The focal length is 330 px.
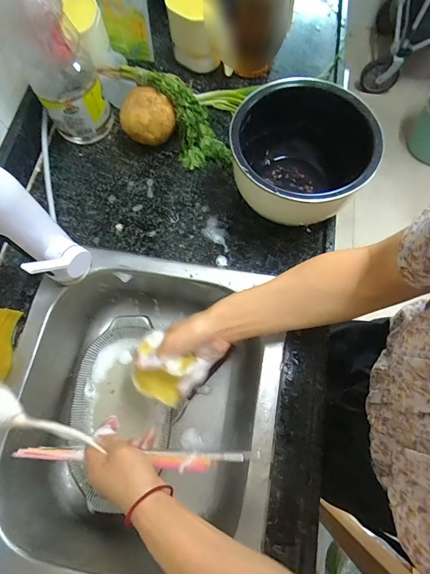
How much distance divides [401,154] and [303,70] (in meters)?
1.10

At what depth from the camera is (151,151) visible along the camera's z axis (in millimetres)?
587

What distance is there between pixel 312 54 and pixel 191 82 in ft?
0.81

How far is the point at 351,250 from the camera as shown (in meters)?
0.36

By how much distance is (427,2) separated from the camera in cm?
139.1

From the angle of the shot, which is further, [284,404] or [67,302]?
[67,302]

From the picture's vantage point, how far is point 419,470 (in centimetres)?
23.2

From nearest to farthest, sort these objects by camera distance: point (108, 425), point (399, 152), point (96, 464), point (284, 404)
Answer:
point (96, 464)
point (108, 425)
point (284, 404)
point (399, 152)

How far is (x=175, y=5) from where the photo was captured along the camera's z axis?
0.55 meters

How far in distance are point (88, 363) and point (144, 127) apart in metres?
0.42

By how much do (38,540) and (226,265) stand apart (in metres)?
0.44

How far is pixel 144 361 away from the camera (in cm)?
40.3

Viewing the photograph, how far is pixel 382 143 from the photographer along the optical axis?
43.0 centimetres

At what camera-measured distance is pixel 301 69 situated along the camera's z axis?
0.65m

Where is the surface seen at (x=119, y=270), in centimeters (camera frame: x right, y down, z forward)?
(-15.0, -2.6, 52.0)

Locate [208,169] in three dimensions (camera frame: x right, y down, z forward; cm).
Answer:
(-1.1, -20.5, 57.0)

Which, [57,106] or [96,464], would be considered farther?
[57,106]

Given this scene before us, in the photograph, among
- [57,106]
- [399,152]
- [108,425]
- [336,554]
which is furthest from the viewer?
[399,152]

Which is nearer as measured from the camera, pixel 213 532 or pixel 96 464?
pixel 213 532

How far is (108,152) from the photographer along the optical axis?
0.59 m

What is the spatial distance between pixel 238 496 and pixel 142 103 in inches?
26.03

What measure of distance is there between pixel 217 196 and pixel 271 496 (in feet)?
1.46

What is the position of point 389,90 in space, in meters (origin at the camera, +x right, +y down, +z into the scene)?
(0.860, -0.970, 1.604)
